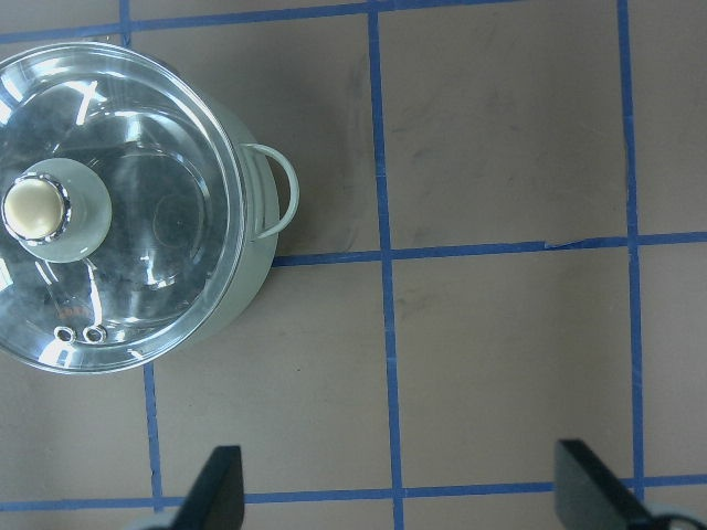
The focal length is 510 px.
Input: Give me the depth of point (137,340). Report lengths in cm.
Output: 38.4 centimetres.
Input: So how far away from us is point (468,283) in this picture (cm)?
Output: 49.4 centimetres.
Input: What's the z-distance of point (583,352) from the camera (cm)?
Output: 49.3 centimetres.
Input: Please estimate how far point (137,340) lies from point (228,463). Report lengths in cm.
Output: 28.7 centimetres.
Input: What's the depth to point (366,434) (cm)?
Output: 50.6 centimetres.
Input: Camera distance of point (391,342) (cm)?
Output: 50.0 centimetres.
